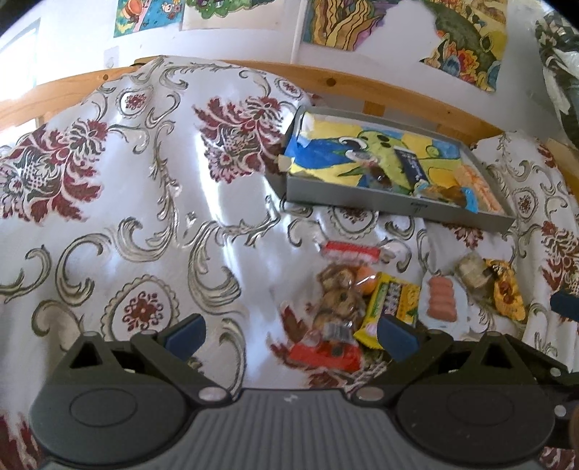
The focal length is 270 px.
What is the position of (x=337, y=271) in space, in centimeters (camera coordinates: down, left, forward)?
(1.9, -4.3, 25.2)

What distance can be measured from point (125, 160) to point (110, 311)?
0.194 metres

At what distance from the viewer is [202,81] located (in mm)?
350

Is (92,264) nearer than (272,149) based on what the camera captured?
Yes

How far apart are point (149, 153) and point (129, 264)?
15.2 cm

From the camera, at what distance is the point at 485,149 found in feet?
1.423

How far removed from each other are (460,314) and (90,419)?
31.8cm

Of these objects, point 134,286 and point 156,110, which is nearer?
point 134,286

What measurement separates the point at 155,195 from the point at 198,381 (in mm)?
256

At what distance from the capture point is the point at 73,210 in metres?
0.194

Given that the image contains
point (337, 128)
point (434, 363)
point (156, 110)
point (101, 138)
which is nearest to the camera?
point (434, 363)

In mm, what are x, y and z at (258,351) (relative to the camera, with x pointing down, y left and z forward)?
(77, 26, 196)

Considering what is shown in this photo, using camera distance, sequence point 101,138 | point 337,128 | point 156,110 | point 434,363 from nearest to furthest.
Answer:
1. point 434,363
2. point 101,138
3. point 156,110
4. point 337,128

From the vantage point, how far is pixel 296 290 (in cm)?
25.8

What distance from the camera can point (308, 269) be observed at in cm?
27.7

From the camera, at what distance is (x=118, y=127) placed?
27.4 centimetres

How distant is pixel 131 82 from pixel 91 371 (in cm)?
45.6

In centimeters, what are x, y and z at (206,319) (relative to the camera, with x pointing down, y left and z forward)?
(5.5, 6.9, 20.5)

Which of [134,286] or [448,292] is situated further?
[448,292]

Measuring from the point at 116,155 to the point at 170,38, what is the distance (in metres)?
0.504

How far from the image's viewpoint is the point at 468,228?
33.0cm

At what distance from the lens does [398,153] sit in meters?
0.421

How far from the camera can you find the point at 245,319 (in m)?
0.206
